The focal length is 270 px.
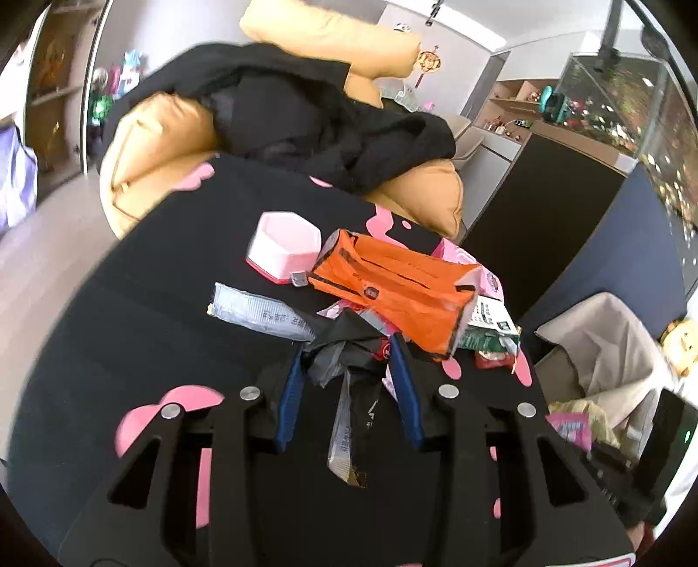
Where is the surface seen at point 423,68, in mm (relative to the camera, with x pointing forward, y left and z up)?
(3009, -1170, 3186)

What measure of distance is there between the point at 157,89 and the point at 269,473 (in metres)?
0.594

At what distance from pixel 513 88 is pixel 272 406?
3713mm

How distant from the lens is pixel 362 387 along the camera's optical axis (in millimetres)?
103

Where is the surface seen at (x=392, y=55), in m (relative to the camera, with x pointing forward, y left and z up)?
(0.679, -0.160, 0.775)

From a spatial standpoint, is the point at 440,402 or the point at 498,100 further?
the point at 498,100

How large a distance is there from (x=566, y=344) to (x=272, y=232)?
2.215 ft

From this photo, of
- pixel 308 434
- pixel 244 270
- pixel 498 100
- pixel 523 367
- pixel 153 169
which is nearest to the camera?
pixel 308 434

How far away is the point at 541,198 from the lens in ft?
1.770

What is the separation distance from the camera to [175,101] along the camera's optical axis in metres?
0.332

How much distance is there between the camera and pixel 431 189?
0.493 meters

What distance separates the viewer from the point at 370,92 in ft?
2.470

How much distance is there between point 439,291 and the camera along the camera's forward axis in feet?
0.636

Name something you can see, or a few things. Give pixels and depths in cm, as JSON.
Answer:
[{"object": "green carton", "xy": [489, 327], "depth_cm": 24.5}, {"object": "pink hexagonal box", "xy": [286, 244], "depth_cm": 21.9}, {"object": "orange bag", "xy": [393, 288], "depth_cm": 20.0}, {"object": "grey sachet", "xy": [258, 312], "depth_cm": 11.7}, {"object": "black table", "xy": [131, 305], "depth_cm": 14.6}]

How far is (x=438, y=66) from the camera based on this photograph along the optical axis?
2.936 m

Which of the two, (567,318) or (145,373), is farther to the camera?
(567,318)

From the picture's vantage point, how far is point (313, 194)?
0.366 metres

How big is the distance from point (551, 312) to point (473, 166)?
251.3 cm
